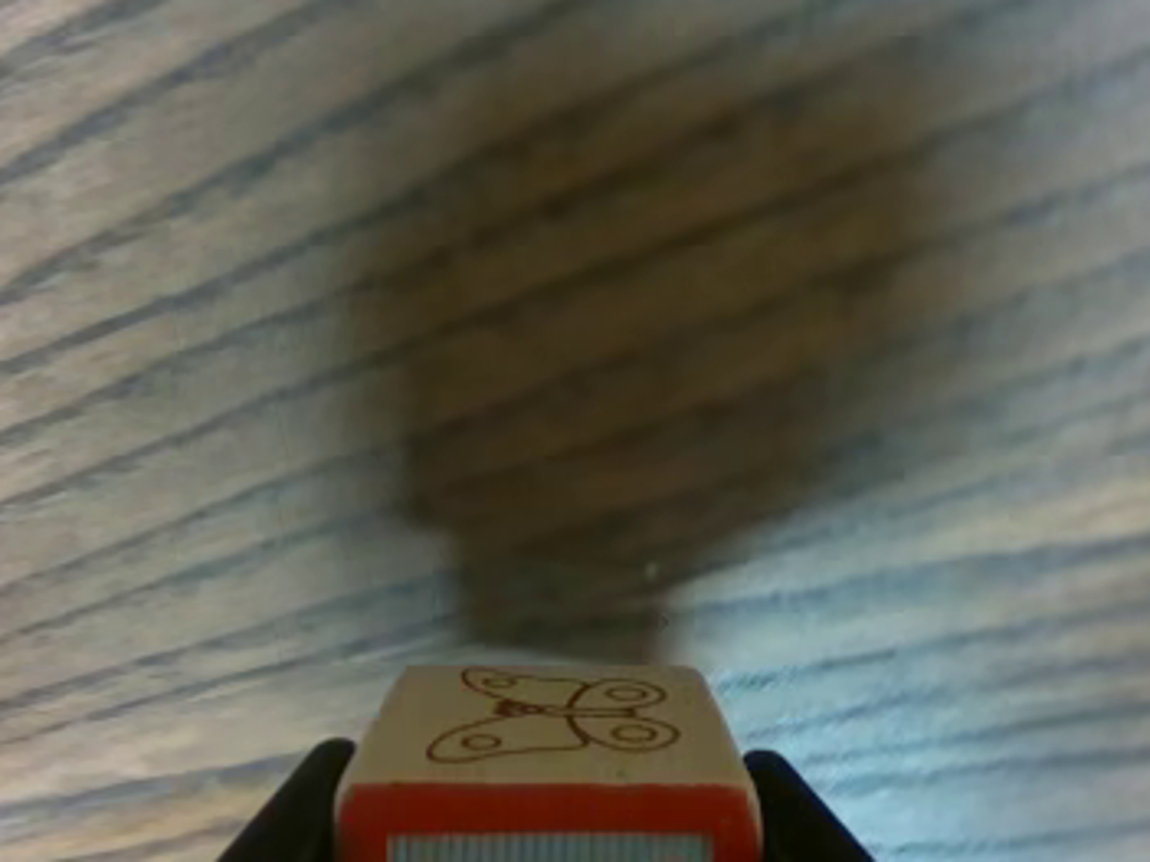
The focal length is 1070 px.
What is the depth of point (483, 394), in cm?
11.2
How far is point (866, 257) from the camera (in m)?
0.103
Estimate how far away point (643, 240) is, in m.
0.105
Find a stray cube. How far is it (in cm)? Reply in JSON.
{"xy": [548, 840], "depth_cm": 7.3}
